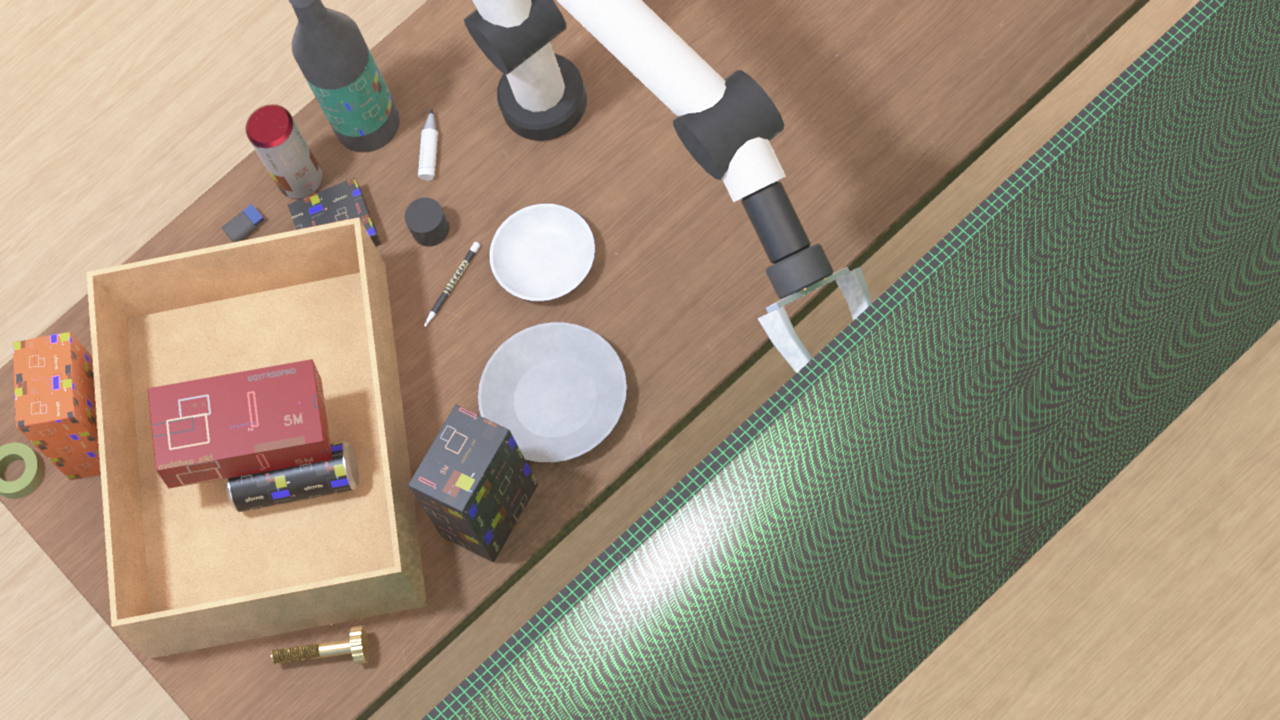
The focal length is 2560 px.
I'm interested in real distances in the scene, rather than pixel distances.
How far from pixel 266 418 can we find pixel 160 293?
244 mm

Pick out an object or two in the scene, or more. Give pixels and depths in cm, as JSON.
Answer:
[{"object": "bolt", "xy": [328, 649], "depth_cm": 263.9}, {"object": "bowl", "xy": [542, 252], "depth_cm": 280.3}]

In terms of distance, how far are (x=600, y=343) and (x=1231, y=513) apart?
1.078 m

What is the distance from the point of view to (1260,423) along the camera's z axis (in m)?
3.432

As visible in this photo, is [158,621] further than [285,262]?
No

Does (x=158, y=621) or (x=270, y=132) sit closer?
(x=158, y=621)

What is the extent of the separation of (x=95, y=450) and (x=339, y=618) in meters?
0.320

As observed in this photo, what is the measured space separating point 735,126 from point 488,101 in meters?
0.503

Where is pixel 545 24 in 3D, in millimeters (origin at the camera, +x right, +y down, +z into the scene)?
(-99, -352, 2686)

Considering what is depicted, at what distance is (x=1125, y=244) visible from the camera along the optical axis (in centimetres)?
271.5

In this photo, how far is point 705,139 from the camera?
2.460 m

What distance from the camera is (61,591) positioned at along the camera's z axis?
11.746ft

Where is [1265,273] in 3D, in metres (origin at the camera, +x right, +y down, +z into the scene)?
(0.793, -0.110, 3.246)

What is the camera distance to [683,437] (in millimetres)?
3539

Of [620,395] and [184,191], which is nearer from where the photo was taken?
[620,395]

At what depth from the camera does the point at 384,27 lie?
385.5cm

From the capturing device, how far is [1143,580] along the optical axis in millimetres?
3373

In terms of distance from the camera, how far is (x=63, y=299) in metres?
3.755
